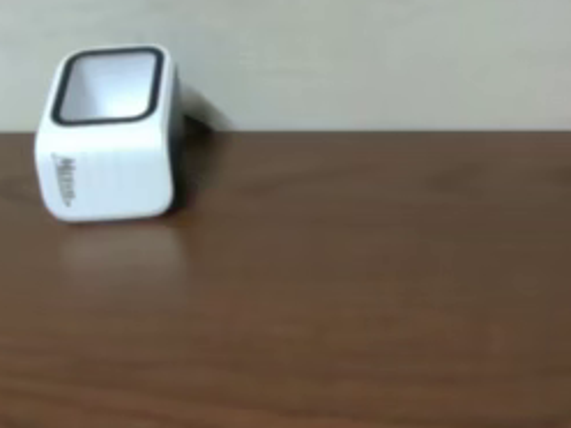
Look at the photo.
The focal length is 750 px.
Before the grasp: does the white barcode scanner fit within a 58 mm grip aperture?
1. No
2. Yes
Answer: 1
